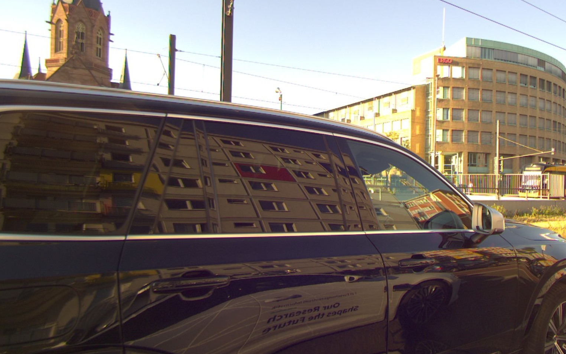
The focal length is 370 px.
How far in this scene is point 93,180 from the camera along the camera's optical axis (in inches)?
50.6

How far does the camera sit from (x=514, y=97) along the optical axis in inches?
2458

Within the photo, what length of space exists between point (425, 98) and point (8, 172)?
7726 centimetres

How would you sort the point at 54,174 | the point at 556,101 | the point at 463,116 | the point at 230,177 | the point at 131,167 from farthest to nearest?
the point at 556,101, the point at 463,116, the point at 230,177, the point at 131,167, the point at 54,174

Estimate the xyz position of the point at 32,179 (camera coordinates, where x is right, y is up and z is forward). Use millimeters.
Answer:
(-764, -8, 1188)

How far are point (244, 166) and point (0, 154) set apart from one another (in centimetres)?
79

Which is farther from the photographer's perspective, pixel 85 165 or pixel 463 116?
pixel 463 116

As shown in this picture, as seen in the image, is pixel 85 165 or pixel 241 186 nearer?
pixel 85 165

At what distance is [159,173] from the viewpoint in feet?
4.60

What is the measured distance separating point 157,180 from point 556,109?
8969cm

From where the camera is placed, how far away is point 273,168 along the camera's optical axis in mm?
1607

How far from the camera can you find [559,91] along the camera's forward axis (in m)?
72.2

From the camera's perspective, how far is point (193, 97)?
61.6 inches

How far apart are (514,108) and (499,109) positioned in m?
3.27

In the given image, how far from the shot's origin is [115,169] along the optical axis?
53.0 inches

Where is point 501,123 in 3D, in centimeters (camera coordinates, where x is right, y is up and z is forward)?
(3849, 898, 6160)

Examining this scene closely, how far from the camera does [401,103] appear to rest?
7350 cm

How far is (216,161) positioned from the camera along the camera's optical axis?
157cm

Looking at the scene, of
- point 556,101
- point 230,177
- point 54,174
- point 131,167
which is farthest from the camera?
point 556,101

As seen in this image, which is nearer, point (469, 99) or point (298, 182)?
point (298, 182)

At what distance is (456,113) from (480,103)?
15.7ft

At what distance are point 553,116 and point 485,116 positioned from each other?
19711 mm

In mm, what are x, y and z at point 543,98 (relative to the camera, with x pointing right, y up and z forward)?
(50069, 14550, 66576)
